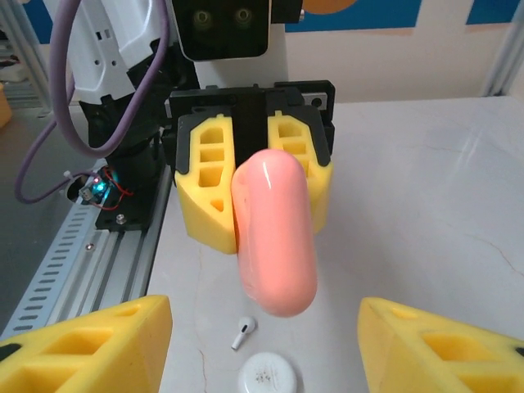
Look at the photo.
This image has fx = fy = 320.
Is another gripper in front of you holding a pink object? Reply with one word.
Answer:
Yes
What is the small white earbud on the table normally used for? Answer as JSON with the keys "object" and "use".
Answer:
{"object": "earbud", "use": "listening to audio"}
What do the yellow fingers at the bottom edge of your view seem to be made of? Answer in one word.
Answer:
Plastic
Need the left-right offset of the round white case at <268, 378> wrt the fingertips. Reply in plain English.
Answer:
Measured left/right from the fingertips, the round white case at <268, 378> sits 0.005 m right.
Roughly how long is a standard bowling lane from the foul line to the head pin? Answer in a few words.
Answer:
About 18 metres (60 feet)
